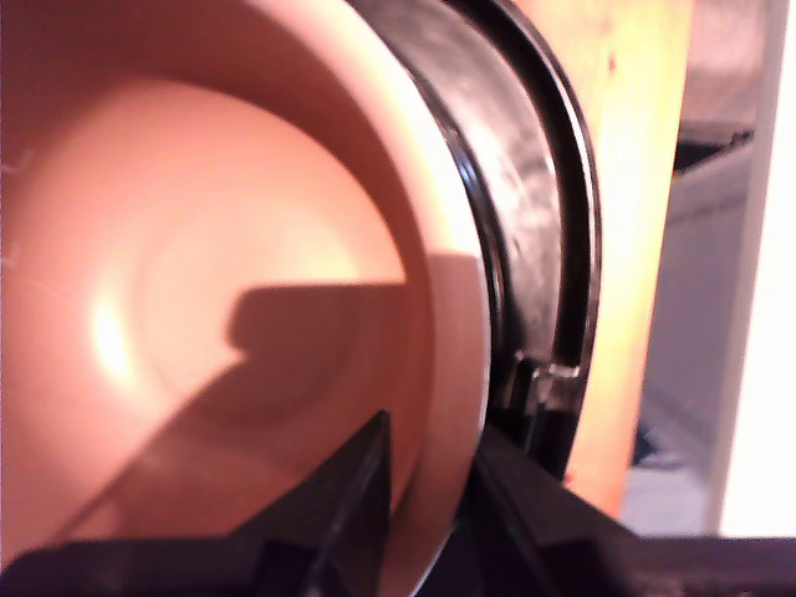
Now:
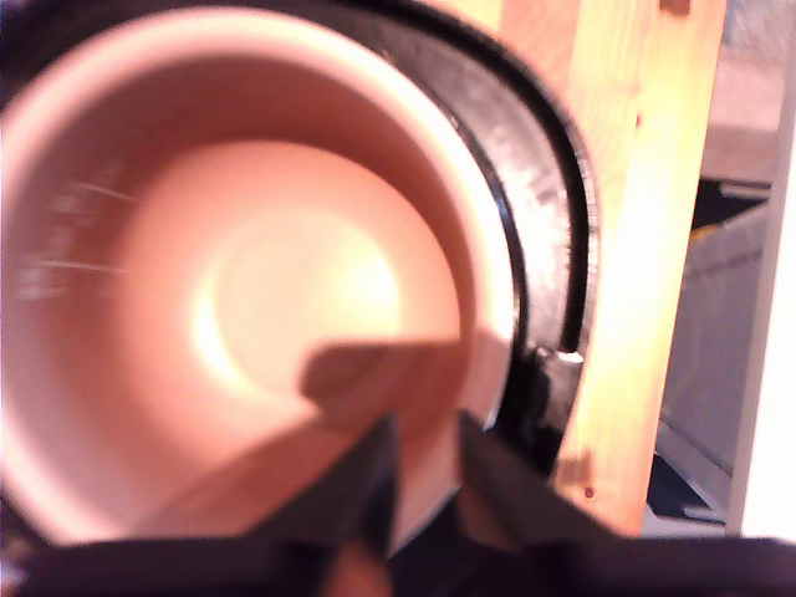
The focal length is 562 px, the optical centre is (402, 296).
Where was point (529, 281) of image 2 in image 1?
[510, 274]
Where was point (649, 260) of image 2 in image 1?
[626, 222]
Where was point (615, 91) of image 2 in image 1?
[584, 30]
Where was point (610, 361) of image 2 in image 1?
hidden
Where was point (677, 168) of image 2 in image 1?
[654, 117]
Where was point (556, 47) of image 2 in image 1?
out of view
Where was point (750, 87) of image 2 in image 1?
[704, 26]
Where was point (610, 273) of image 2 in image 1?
hidden
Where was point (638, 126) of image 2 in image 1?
[612, 70]
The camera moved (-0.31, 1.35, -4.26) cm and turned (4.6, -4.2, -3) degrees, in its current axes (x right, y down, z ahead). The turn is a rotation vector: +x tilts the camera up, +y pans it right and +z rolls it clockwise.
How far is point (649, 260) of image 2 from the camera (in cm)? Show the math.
Match in image 1: (626, 222)
Lens distortion: small
Corrected for the turn = (626, 222) rotated by (-4.6, 4.2, 3) degrees = (676, 279)
Disparity in x = 676 - 649 = 27 px
Pixels from centre = 676 - 402 = 274 px
Depth = (focal length × move right - pixels from centre × move ahead) / disparity = (562 × (-0.31) - 274 × (-4.26)) / 27 = (-174.22 - (-1167.24)) / 27 = 993.02 / 27 = 36.8 cm
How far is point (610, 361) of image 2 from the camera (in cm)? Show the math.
Match in image 1: hidden, so can't triangulate
Depth by eye ≈ 35.7 cm
